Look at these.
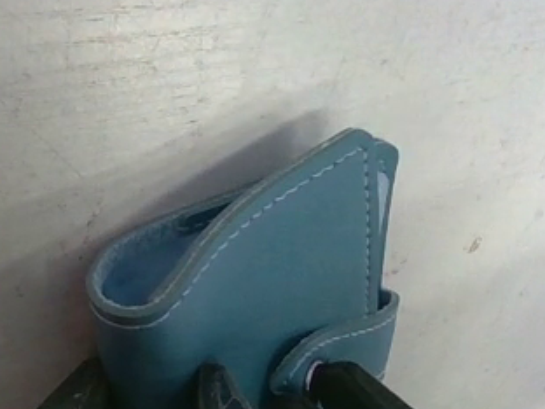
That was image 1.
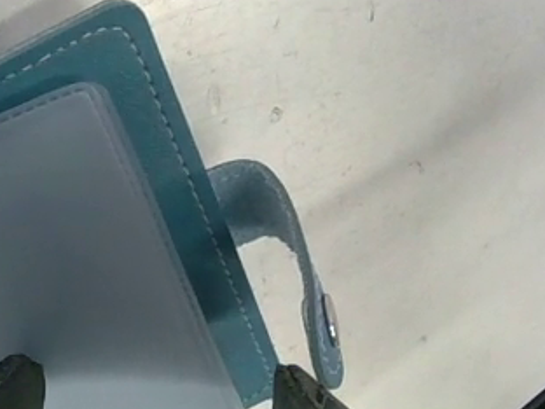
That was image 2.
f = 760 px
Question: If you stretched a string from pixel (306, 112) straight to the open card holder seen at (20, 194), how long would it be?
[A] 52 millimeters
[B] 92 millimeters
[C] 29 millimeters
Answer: [B]

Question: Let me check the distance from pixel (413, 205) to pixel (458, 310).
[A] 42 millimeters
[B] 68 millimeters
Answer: [B]

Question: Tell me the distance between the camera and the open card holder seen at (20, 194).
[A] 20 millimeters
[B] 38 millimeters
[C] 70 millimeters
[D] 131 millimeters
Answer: [D]

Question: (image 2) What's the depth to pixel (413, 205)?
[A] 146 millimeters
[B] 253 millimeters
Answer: [B]

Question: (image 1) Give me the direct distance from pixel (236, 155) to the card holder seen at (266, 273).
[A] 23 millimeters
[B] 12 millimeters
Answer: [A]

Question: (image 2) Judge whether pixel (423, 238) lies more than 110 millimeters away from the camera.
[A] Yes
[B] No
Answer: [A]

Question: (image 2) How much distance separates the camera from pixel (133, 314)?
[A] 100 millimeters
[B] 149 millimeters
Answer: [B]

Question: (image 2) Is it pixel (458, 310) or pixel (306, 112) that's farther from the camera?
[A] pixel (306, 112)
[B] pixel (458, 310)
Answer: [B]

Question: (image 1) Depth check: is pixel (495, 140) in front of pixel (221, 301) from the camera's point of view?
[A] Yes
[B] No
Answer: [B]

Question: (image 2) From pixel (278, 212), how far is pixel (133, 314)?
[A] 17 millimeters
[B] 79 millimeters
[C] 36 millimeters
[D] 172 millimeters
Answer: [C]

